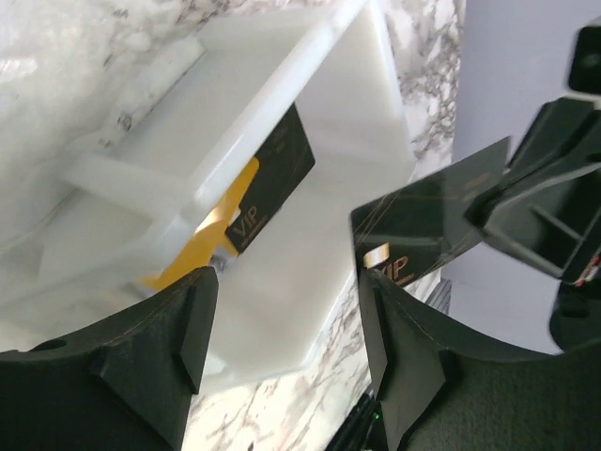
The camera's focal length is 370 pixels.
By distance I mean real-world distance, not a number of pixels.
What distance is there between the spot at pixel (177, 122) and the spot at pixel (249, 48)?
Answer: About 44 mm apart.
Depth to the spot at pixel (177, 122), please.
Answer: It's 157 mm away.
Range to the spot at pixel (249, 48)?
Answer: It's about 156 mm away.
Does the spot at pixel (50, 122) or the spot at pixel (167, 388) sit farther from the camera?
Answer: That's the spot at pixel (50, 122).
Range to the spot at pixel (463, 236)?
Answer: It's roughly 172 mm from the lens.
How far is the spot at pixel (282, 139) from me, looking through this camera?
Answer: Looks like 217 mm.
